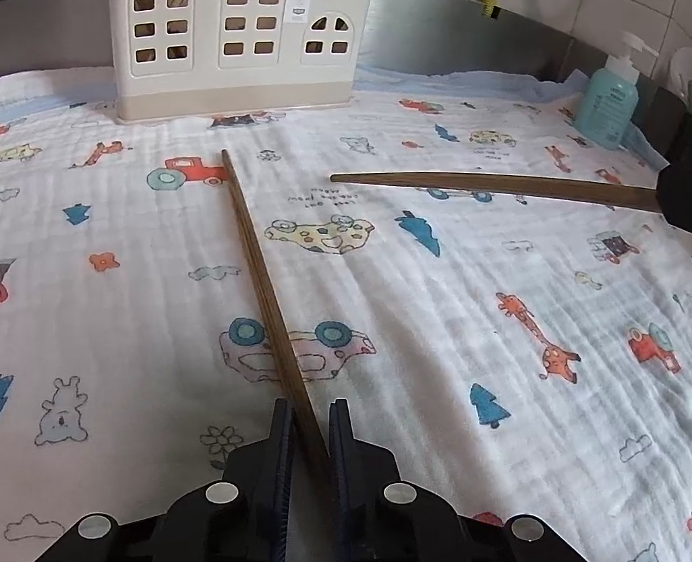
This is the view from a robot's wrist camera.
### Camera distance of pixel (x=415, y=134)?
12.1 inches

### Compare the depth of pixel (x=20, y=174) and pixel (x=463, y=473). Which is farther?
pixel (x=20, y=174)

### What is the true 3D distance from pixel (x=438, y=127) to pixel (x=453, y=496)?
11.5 inches

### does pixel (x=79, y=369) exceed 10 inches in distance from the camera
no

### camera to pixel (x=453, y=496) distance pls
4.5 inches

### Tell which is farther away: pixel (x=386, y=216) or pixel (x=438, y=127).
pixel (x=438, y=127)

